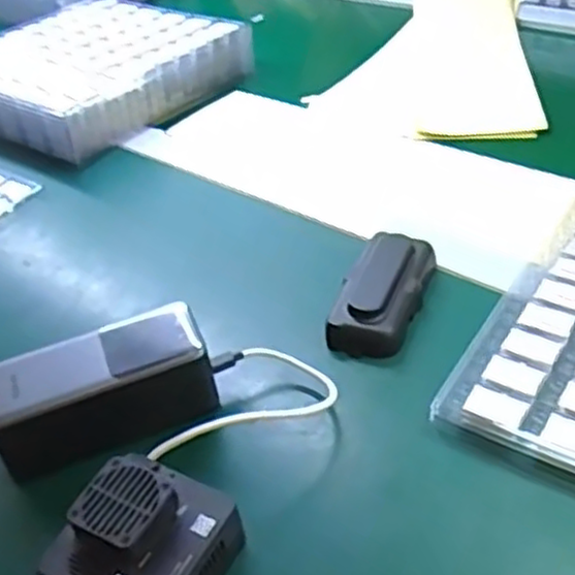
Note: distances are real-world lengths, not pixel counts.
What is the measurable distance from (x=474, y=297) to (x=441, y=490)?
5.66 inches

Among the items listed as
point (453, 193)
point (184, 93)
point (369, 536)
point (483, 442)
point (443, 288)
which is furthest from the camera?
point (184, 93)

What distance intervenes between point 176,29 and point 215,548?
65.9 centimetres

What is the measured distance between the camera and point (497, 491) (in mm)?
406

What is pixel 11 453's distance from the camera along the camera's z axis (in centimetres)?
42.5

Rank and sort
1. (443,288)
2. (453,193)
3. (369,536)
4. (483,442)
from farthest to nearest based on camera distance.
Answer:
(453,193)
(443,288)
(483,442)
(369,536)

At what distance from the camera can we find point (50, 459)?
1.431ft

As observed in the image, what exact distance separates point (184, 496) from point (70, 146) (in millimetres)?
431

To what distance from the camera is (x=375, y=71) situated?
781mm

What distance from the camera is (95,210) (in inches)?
25.85

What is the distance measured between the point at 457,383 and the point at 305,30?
1.07 meters

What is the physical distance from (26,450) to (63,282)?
0.584ft

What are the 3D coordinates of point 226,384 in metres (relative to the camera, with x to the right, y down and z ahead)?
(-0.038, 0.060, 0.468)

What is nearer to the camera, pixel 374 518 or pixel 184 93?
pixel 374 518

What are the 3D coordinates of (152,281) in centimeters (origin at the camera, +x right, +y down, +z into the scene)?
(-10.2, -0.5, 56.4)

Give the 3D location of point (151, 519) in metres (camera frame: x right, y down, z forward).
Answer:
(-0.065, 0.110, 0.358)

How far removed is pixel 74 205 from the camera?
2.174 feet

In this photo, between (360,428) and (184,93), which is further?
(184,93)

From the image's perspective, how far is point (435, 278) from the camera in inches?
20.47

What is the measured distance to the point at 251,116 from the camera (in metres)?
0.76

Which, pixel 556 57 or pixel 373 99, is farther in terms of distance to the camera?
pixel 556 57

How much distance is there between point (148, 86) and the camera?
74.6 centimetres

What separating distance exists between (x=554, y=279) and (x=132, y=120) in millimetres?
446
